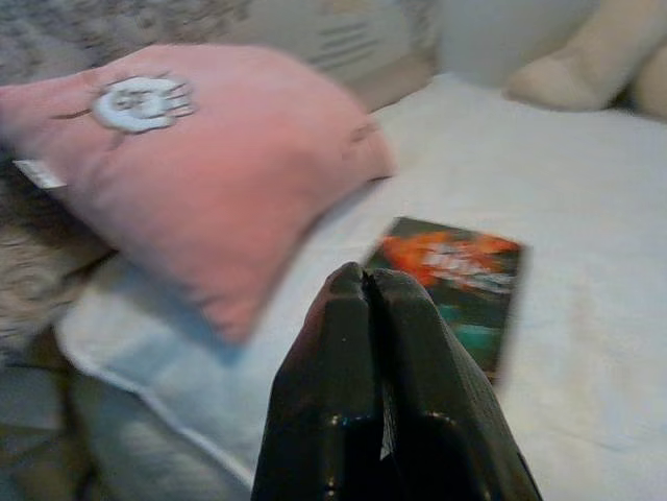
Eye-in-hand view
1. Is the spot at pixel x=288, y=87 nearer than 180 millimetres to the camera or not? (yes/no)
No.
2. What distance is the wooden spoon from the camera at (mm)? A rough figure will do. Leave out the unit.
Can't see any wooden spoon.
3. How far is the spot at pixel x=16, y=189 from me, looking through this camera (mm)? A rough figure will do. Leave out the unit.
368
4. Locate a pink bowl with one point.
Not in the image.
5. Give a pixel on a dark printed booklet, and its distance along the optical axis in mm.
x=459, y=282, 370 millimetres
